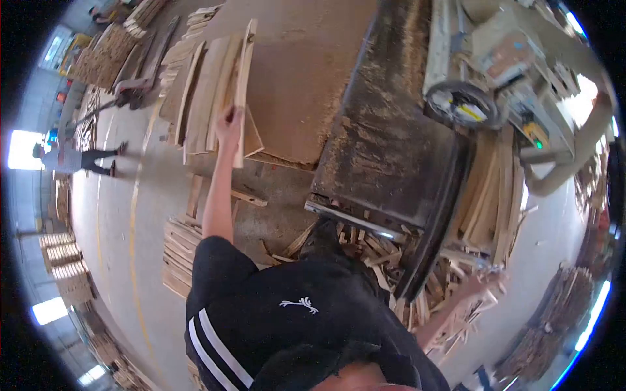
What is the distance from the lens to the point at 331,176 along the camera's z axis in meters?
0.607

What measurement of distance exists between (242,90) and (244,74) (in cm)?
4.6

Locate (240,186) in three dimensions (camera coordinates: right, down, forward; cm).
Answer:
(-57.8, -1.1, 142.4)

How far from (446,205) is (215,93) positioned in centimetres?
83.3

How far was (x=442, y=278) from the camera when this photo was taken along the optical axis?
870 millimetres

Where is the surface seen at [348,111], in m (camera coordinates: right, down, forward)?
(0.098, -0.241, 0.593)

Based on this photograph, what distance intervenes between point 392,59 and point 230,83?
1.887ft

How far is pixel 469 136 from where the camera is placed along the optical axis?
20.88 inches

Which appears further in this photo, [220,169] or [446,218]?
[446,218]

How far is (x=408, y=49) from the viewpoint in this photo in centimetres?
56.3

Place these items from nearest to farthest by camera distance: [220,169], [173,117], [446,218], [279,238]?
[220,169] < [446,218] < [173,117] < [279,238]

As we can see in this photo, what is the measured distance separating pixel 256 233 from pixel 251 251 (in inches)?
6.03

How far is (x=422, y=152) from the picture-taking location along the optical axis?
58.0 centimetres

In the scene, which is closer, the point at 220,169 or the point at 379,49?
the point at 220,169

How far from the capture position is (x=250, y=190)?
1.448 m

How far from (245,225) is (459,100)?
1.545 m

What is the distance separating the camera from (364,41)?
583 mm

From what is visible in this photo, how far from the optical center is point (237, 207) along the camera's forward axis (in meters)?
1.542

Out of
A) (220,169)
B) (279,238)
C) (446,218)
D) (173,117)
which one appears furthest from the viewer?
(279,238)

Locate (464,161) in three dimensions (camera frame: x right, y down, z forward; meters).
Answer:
(0.485, -0.087, 0.528)

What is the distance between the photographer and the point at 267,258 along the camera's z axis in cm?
135.8

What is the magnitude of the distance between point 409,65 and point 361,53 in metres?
0.180
